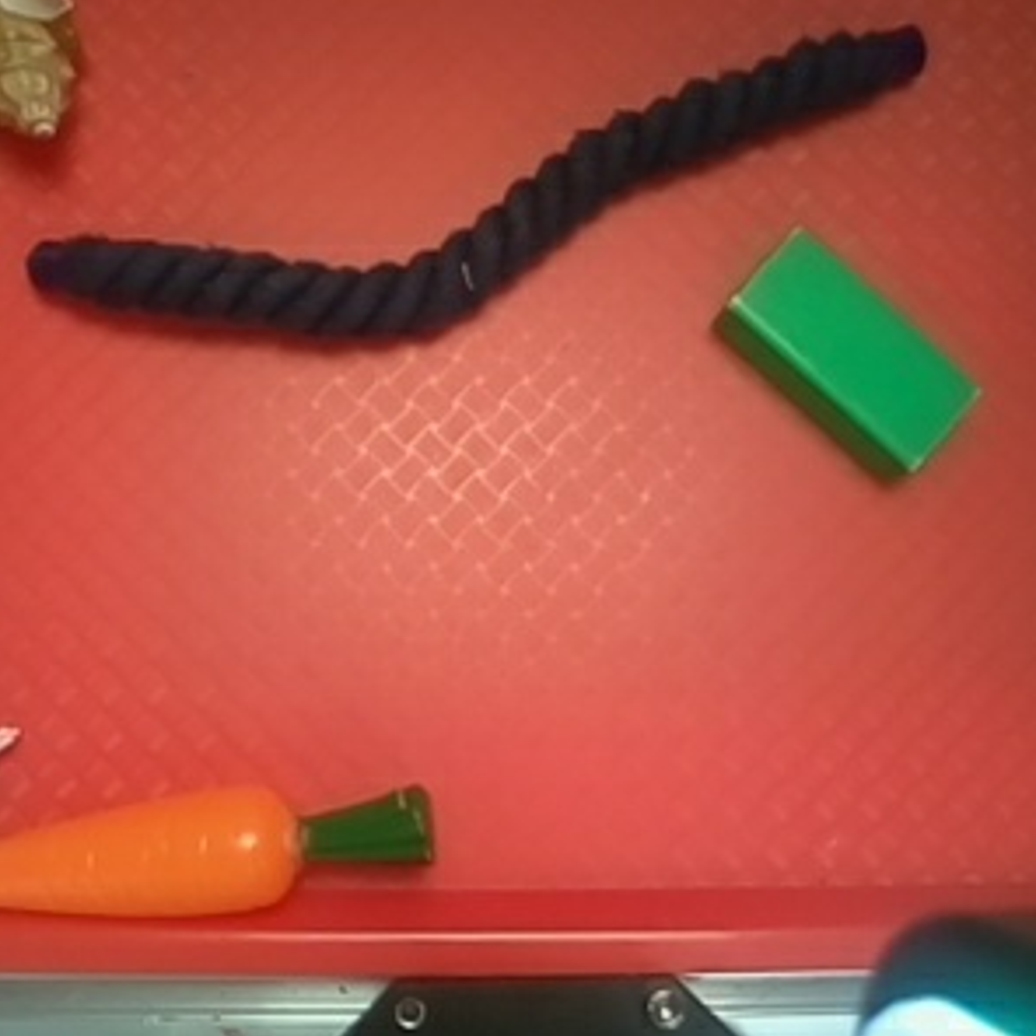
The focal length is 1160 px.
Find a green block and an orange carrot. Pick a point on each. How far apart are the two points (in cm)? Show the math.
Green block: at (852, 351), depth ~ 27.6 cm
Orange carrot: at (131, 859), depth ~ 26.4 cm
Offset in the image plane ~ 20.8 cm
Depth offset = 27.6 - 26.4 = 1.2 cm
Straight-line distance = sqrt(offset in the image plane**2 + depth offset**2) = sqrt(20.8**2 + 1.2**2) = 20.8 cm
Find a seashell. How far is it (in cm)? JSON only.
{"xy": [19, 33], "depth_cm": 25.9}
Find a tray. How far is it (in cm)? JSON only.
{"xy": [435, 596], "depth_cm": 28.4}
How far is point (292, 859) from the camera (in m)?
0.266
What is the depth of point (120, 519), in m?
0.283
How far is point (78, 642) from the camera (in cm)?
28.2
